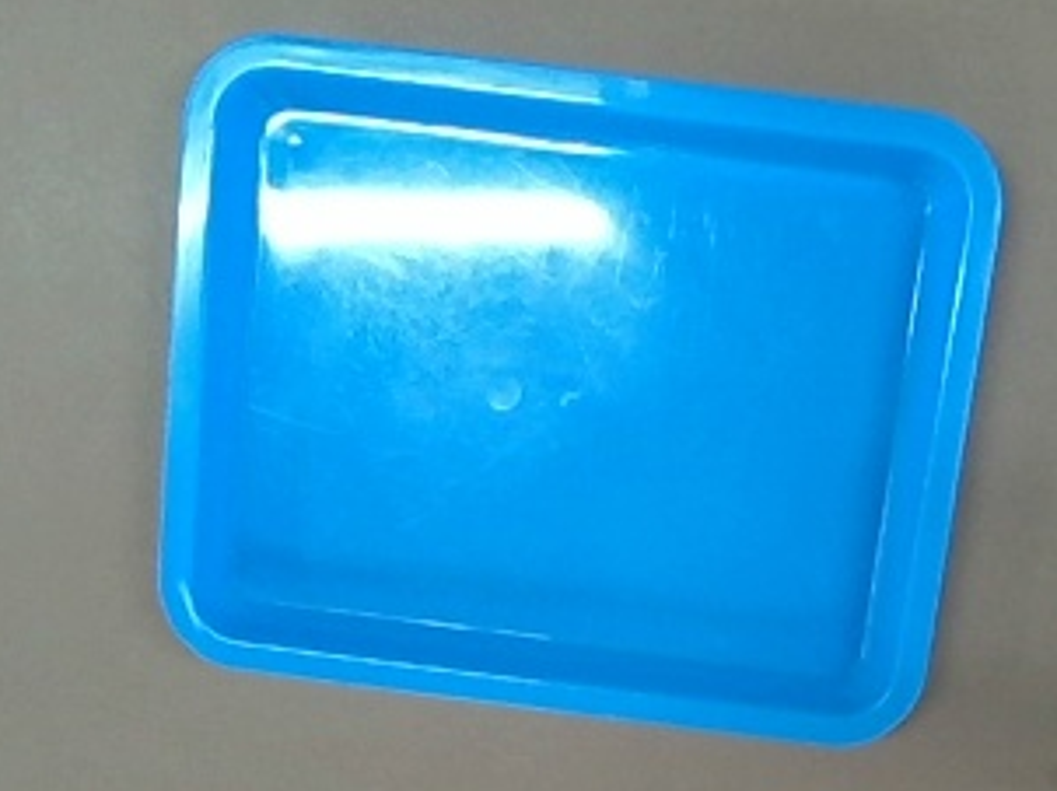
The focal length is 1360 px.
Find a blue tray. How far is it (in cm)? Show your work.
Pixel: (572, 372)
Endpoints: (173, 342), (961, 438)
Size in the image = √((961 − 173)² + (438 − 342)²) = 794 px
Physical size ≈ 33.2 cm
Depth = focal length × physical size ÷ size in the image = 1360 × 33.2 ÷ 794 = 56.9 cm
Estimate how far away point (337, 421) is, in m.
0.595
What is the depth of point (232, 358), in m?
0.585
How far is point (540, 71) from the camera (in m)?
0.539
